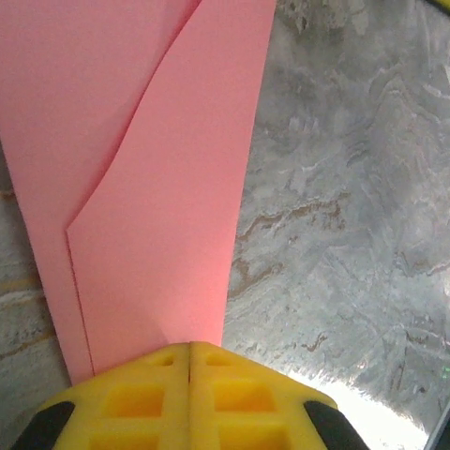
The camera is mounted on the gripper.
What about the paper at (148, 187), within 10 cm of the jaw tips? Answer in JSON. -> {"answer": true}
